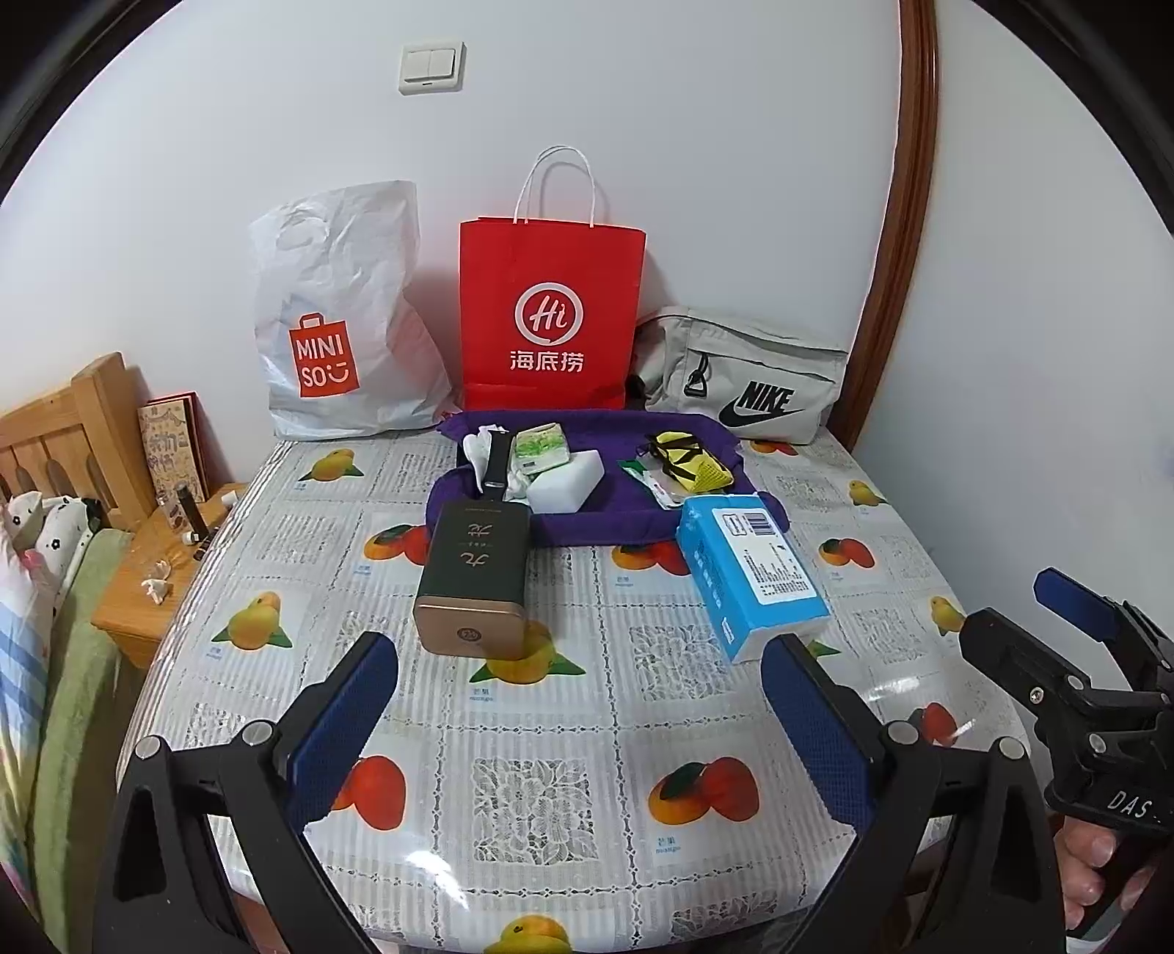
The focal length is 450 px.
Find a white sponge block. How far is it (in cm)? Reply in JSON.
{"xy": [556, 492], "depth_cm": 42.5}
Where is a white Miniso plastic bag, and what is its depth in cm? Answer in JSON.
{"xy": [352, 362], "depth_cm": 45.1}
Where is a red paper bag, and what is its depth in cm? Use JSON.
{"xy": [548, 293], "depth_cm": 50.9}
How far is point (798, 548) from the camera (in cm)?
47.4
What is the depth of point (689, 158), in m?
0.503
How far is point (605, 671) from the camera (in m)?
0.339
